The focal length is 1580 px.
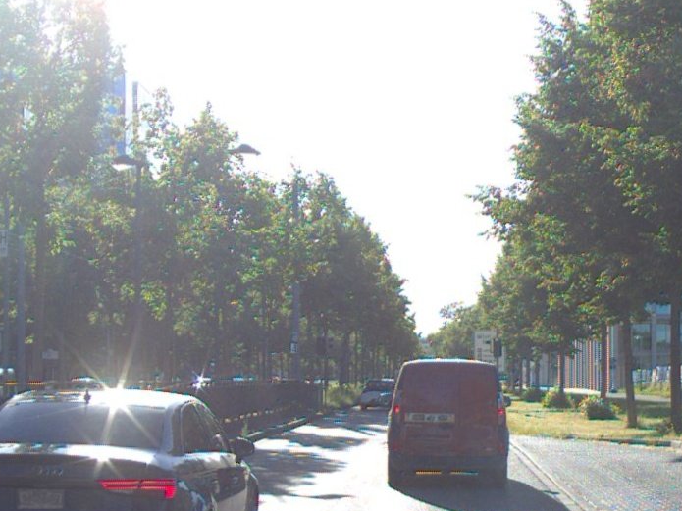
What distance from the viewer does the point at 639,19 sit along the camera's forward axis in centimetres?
3024

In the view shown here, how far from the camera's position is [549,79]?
135 feet

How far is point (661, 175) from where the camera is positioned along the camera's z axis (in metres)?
31.1

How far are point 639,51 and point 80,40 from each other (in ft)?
41.3

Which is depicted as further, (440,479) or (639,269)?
(639,269)

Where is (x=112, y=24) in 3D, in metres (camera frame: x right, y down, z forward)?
(-3.12, -3.02, 22.44)

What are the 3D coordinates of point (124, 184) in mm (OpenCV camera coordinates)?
(-4178, -1292, 31451)

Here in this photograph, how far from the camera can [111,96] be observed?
22874mm

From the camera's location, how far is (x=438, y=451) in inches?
856

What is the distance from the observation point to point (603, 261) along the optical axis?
4923cm

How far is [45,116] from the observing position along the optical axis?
21.7m

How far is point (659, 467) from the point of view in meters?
25.4

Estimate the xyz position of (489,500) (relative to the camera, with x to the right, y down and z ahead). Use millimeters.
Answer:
(1895, 2987, 20061)

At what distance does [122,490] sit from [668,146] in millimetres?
22412

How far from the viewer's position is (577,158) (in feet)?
133

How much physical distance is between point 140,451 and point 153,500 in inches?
13.4

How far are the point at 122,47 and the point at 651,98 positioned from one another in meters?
11.1

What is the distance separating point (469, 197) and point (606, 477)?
2898 centimetres

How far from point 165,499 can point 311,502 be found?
32.8 ft
